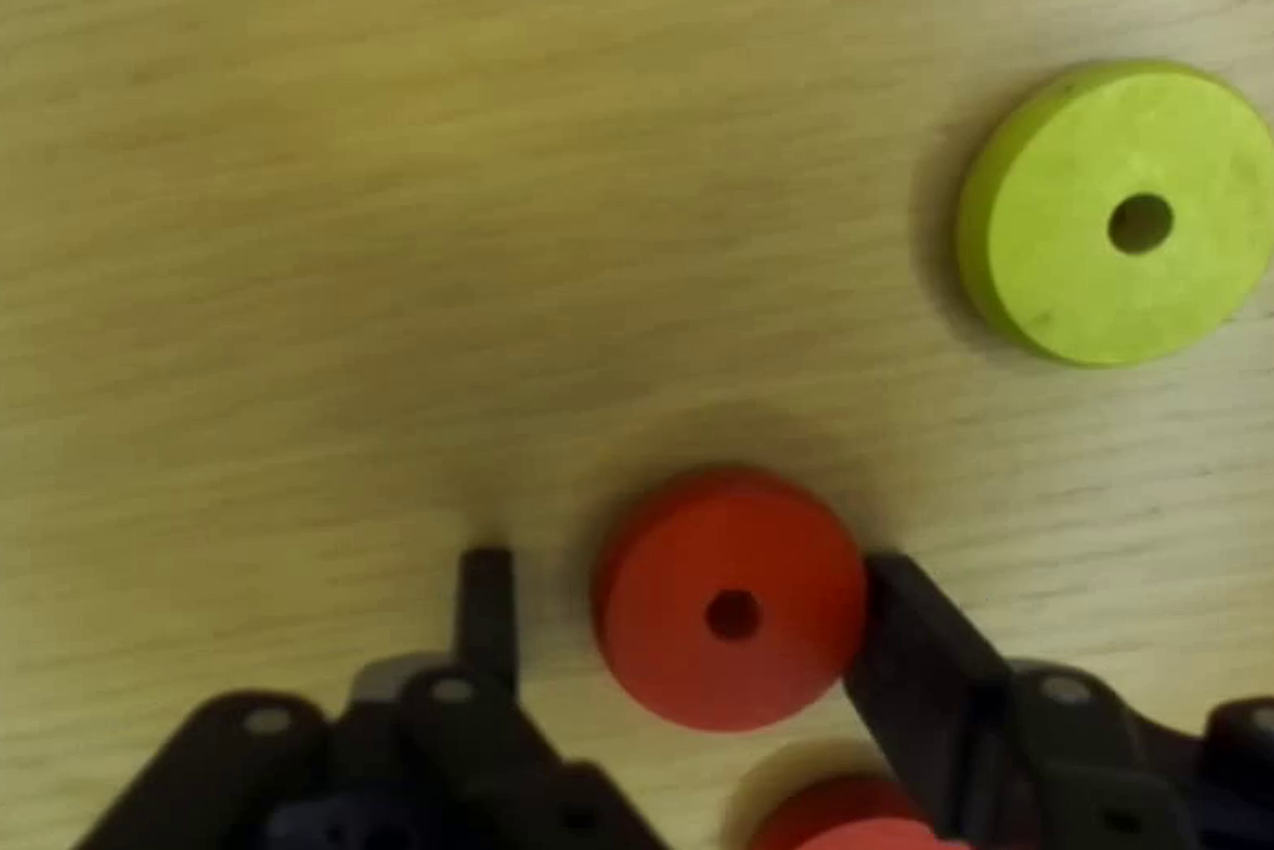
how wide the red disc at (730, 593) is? roughly 3.5 cm
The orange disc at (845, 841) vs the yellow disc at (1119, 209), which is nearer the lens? The yellow disc is the nearer one.
